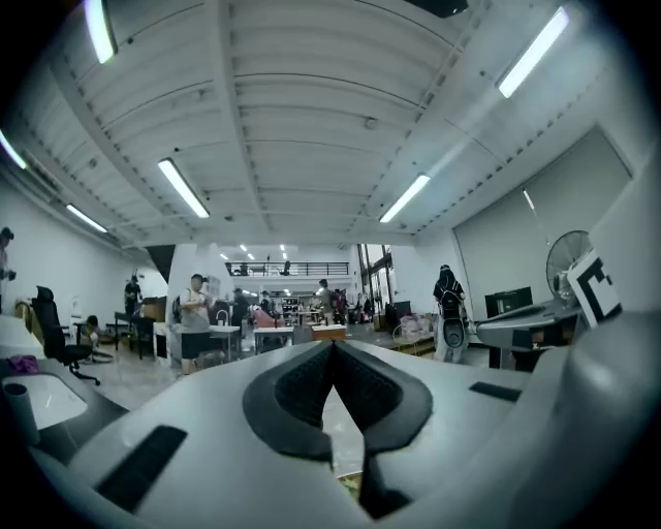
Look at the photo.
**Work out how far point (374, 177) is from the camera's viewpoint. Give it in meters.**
2.074

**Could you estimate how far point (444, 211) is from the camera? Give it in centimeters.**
294.0

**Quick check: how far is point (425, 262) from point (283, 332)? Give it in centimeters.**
367.1

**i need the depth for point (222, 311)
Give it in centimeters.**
264.4

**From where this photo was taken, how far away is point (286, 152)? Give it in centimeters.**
159.0

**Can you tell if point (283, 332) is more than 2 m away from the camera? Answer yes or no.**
yes

